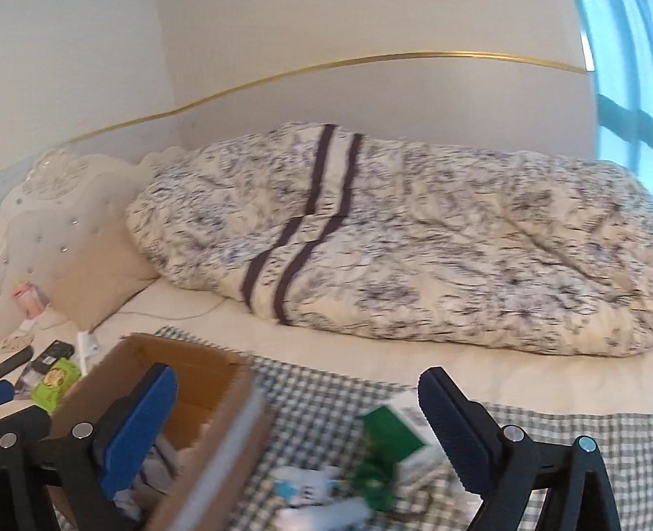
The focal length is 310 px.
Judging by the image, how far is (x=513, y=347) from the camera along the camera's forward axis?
0.434 metres

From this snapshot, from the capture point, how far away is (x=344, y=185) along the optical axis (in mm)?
856

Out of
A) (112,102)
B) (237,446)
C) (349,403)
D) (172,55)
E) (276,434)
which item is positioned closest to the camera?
(237,446)

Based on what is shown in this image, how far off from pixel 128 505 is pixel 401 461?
0.343 meters

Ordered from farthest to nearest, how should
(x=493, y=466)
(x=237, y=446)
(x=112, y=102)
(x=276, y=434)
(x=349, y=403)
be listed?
(x=112, y=102), (x=349, y=403), (x=276, y=434), (x=237, y=446), (x=493, y=466)

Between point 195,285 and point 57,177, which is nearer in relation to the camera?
point 195,285

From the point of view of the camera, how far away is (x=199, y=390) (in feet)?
1.300

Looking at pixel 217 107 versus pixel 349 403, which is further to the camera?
pixel 217 107

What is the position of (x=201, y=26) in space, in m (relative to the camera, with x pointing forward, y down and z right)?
(1.157, -1.297, -0.625)

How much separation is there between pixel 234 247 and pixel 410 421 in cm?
58.8

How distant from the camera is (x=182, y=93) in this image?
1.407 m

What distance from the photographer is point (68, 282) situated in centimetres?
75.4

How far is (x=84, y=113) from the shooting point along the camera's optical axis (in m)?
0.986

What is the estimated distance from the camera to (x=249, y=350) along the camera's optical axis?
0.562 metres

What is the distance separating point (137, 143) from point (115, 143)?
0.134 meters

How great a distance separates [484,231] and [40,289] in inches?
58.76

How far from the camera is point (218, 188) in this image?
87.7 centimetres

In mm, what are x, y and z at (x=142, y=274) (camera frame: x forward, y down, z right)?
(847, 22, -582)

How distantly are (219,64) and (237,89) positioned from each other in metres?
0.197

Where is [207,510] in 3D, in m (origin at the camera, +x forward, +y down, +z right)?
(0.210, 0.239, -0.111)

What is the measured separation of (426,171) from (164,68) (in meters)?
1.607

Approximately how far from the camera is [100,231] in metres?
1.056

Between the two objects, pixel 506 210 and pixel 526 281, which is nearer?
pixel 526 281
